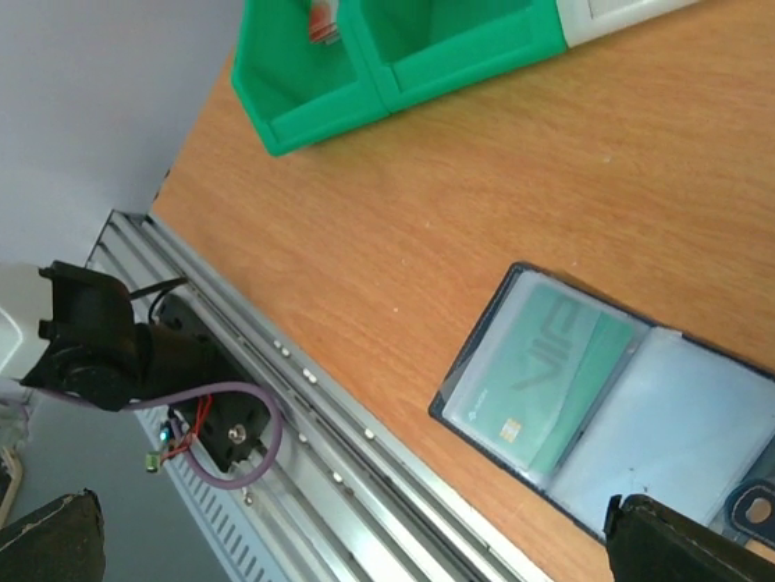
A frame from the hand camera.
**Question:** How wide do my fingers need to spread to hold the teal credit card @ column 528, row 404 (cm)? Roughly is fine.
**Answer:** 6cm

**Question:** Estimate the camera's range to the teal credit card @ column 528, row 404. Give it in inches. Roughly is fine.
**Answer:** 11in

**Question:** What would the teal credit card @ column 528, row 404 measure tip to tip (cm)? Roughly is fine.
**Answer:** 9cm

